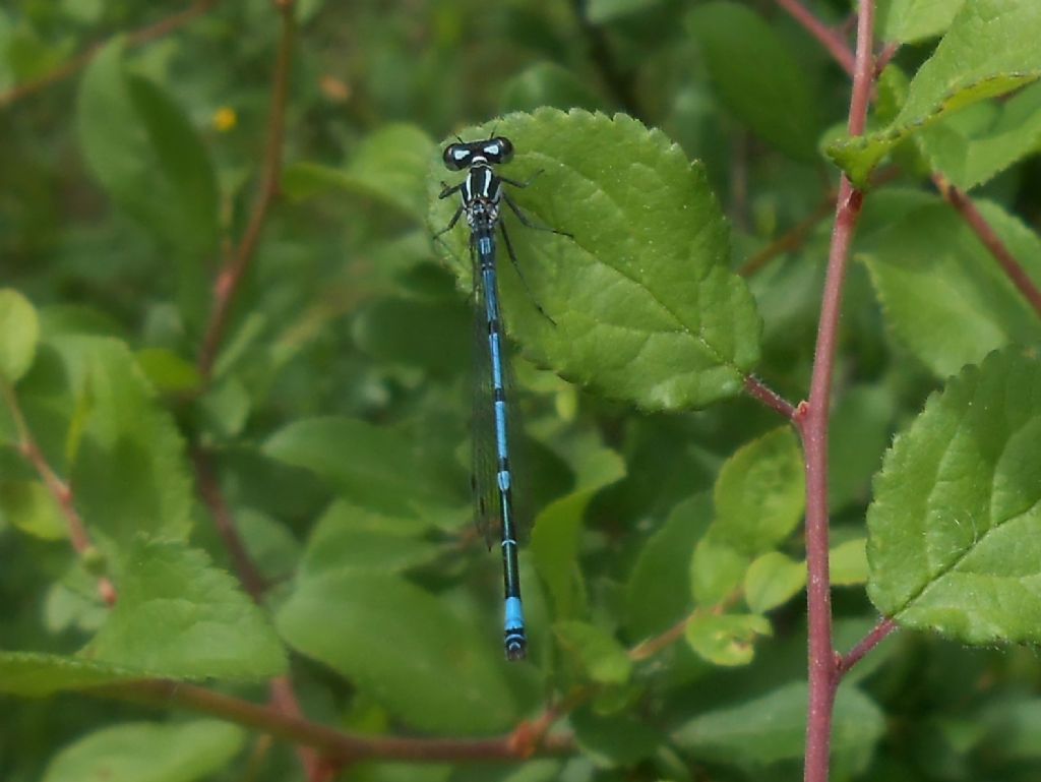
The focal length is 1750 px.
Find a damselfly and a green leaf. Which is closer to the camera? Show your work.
Damselfly: at (493, 379), depth ≈ 13.3 cm
Green leaf: at (618, 261), depth ≈ 9.9 cm
Depths: 9.9 < 13.3
Closer: green leaf
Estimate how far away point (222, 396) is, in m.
0.14
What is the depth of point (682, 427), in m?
0.14
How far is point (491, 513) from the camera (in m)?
0.13
